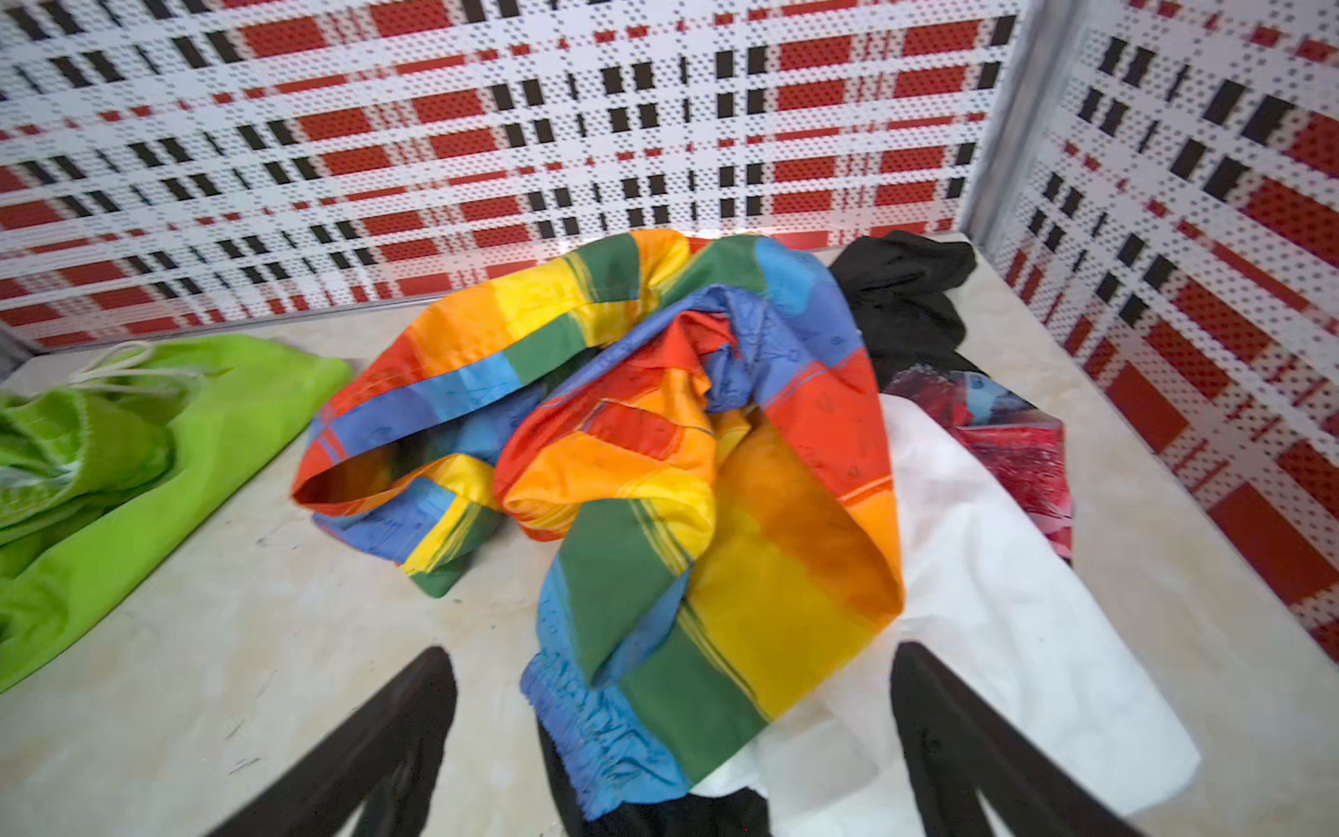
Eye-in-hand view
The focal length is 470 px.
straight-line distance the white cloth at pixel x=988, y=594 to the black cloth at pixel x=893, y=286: 282 millimetres
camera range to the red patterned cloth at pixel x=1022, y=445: 267 millimetres
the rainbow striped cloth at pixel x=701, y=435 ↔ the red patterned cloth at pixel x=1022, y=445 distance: 191 millimetres
